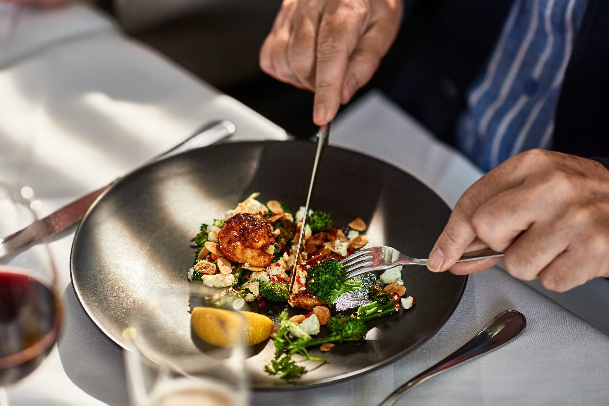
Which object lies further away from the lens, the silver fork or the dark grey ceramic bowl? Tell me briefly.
My answer is the dark grey ceramic bowl.
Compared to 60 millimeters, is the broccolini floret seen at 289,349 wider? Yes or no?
no
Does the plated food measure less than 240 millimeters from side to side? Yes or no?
yes
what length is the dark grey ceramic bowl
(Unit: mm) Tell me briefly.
Best guess, 300 millimeters.
